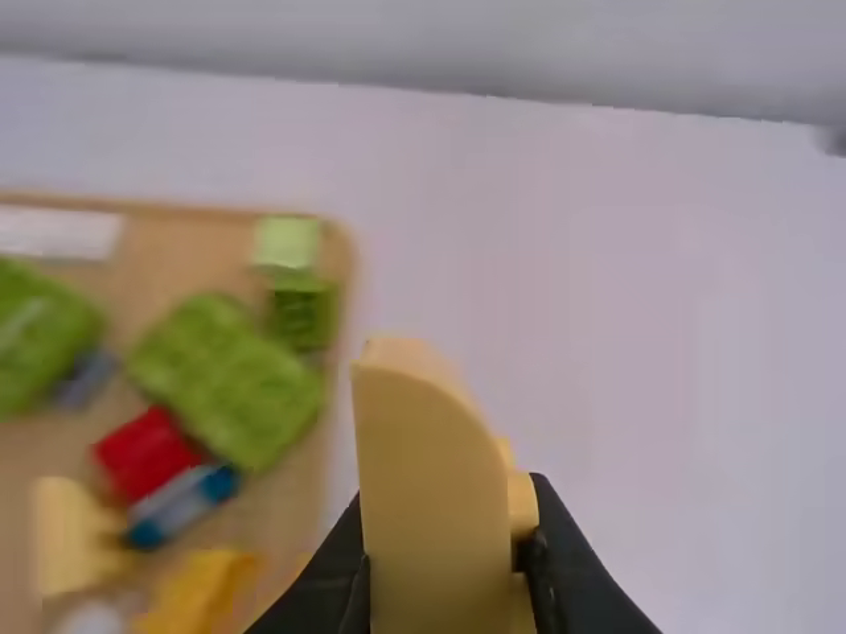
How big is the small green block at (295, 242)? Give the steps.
True size ≈ 3.6 cm
Edges: (256, 238), (319, 246)
Apparent size = √((319 - 256)² + (246 - 238)²) = 64 px
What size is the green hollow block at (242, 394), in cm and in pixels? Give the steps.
True size ≈ 9.1 cm
Edges: (162, 321), (294, 441)
Apparent size = √((294 - 162)² + (441 - 321)²) = 178 px
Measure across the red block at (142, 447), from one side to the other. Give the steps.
True size ≈ 3.3 cm
Edges: (127, 424), (166, 484)
Apparent size = √((166 - 127)² + (484 - 424)²) = 72 px
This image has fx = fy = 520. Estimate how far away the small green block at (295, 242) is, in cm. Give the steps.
Distance from the camera = focal length · true size / apparent size = 520 · 3.6 / 64 = 29.2 cm
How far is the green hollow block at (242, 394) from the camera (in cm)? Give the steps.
Distance from the camera = focal length · true size / apparent size = 520 · 9.1 / 178 = 26.6 cm
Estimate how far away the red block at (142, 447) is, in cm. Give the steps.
Distance from the camera = focal length · true size / apparent size = 520 · 3.3 / 72 = 23.8 cm
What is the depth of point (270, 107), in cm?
36.7
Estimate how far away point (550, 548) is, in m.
0.06
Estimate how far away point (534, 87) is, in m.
0.40
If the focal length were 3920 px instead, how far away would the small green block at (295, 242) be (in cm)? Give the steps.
Distance from the camera = focal length · true size / apparent size = 3920 · 3.6 / 64 = 220.5 cm
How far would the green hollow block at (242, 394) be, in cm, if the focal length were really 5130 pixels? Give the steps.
Distance from the camera = focal length · true size / apparent size = 5130 · 9.1 / 178 = 262.3 cm
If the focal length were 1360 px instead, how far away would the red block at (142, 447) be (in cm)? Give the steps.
Distance from the camera = focal length · true size / apparent size = 1360 · 3.3 / 72 = 62.3 cm
